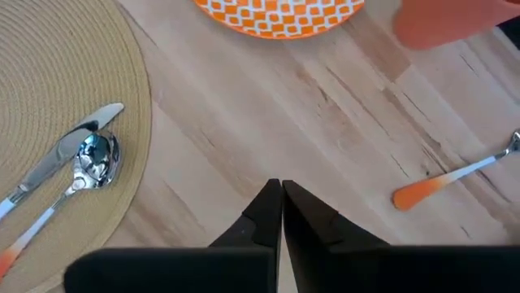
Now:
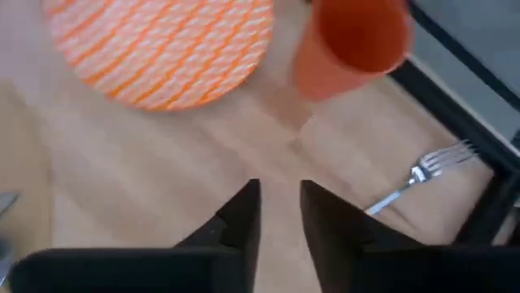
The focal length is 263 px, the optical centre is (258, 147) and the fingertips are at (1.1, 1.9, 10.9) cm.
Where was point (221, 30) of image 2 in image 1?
out of view
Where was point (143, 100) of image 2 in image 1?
[248, 27]
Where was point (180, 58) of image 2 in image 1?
out of view
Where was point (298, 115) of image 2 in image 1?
[396, 64]
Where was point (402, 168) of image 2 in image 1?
[502, 133]
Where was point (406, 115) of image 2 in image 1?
[517, 77]
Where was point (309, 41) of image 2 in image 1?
out of view
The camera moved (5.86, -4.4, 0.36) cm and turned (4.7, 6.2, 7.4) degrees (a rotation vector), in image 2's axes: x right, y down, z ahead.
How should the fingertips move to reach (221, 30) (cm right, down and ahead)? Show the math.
In image 1: out of view, so can't triangulate
Estimated depth ≈ 27.5 cm
Right of the camera = (x − centre x) × depth ÷ focal length = (221 − 258) × 27.5 ÷ 263 = -3.9 cm
Down from the camera = (y − centre y) × depth ÷ focal length = (30 − 147) × 27.5 ÷ 263 = -12.2 cm
Offset = (right, down, depth) − fingertips = (-3.9, -12.2, 27.5) − (1.1, 1.9, 10.9) = (-5.0, -14.1, 16.6) cm
Between the fingers? no
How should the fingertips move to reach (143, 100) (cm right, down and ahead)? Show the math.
In image 1: (248, 27)
Lens distortion: small
With the camera's turn undone = (248, 27) rotated by (-4.7, -6.2, -7.4) degrees = (206, 55)
Shift in x = 206 − 143 = 63 px
Pixels from centre = 206 − 258 = -52 px
Depth = (focal length × move right − pixels from centre × move ahead) ÷ shift = (263 × 5.86 − (-52) × 0.36) ÷ 63 = (1541.18 − (-18.72)) ÷ 63 = 1559.9 ÷ 63 = 24.8 cm
Right of the camera = (x − centre x) × depth ÷ focal length = (143 − 258) × 24.8 ÷ 263 = -10.8 cm
Down from the camera = (y − centre y) × depth ÷ focal length = (100 − 147) × 24.8 ÷ 263 = -4.4 cm
Offset = (right, down, depth) − fingertips = (-10.8, -4.4, 24.8) − (1.1, 1.9, 10.9) = (-11.9, -6.3, 13.9) cm
Between the fingers? no
